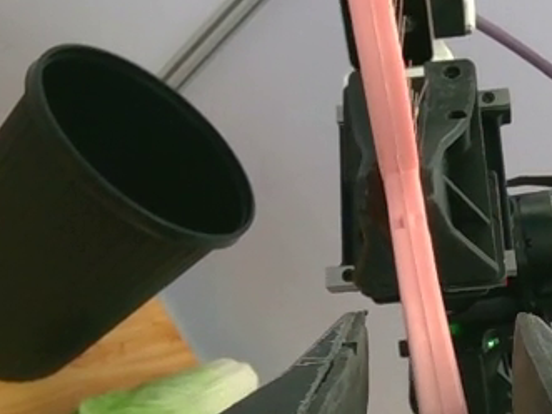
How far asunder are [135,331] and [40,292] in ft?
0.890

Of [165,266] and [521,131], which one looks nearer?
[165,266]

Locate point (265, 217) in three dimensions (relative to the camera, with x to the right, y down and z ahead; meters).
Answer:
(-0.009, 0.016, 1.019)

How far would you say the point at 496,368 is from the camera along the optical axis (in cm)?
37.2

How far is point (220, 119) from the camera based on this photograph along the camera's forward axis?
1058 millimetres

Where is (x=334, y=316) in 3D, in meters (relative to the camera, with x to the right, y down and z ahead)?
(0.080, 0.146, 0.966)

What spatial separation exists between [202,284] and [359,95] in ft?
2.586

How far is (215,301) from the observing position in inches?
41.85

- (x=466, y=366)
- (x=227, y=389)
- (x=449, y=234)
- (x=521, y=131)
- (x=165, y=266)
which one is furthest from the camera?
(x=227, y=389)

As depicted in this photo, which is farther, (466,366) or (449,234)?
(466,366)

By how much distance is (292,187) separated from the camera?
99.8 cm

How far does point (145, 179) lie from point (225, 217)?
124 millimetres

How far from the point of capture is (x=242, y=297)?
1039 mm

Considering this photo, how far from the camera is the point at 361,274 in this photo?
0.283 m

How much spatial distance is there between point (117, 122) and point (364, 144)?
1.881 ft

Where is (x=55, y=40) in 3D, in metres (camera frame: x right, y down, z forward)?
(-0.244, -0.190, 0.916)

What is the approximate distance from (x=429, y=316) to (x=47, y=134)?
542mm

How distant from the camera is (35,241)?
671mm

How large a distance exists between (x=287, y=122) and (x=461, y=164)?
71.3 cm

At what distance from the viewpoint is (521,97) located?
32.24 inches

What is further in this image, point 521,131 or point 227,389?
point 227,389

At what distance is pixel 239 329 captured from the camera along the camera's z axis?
3.423 ft

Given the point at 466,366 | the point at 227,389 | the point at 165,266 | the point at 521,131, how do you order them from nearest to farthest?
1. the point at 466,366
2. the point at 165,266
3. the point at 521,131
4. the point at 227,389
